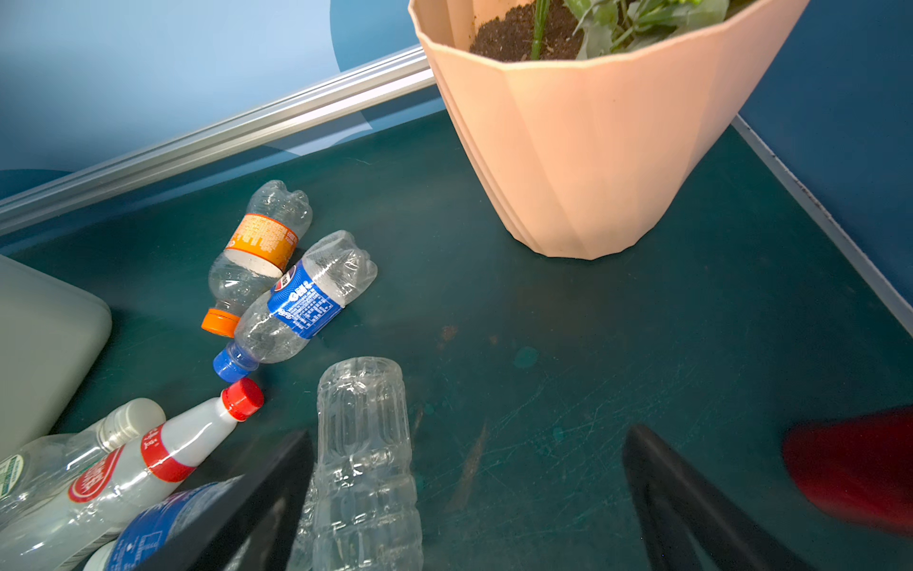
If your gaze crosses the photo side to side and lands on the flowerpot near x=592, y=148 later than the back orange bottle near x=257, y=248, which edge is it heading toward, left or right? Right.
Is this statement false or true: the back orange bottle near x=257, y=248 is not to the right of the flowerpot near x=592, y=148? True.
Cropping away the lower part of the picture bit by bit, which of the flowerpot near x=592, y=148 or the back orange bottle near x=257, y=248 is the last to remain? The flowerpot.
If you convert top-origin pixel y to y-up coordinates using y' = height - y, which has the smaller y', the flowerpot near x=592, y=148 or the back orange bottle near x=257, y=248? The back orange bottle.
